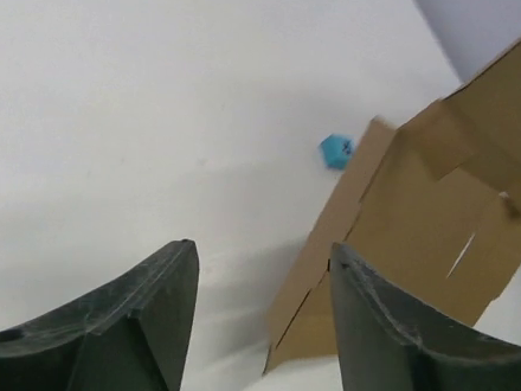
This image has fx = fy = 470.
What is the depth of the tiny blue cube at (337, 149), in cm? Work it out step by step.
Real size ≈ 3.6 cm
Edges: (337, 134), (337, 170)
Apparent size = 170 − 134 = 36 px
Depth = focal length × real size ÷ apparent size = 470 × 3.6 ÷ 36 = 47.0 cm
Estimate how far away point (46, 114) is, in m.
0.312
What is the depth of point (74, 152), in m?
0.312
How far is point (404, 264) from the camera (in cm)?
35.7
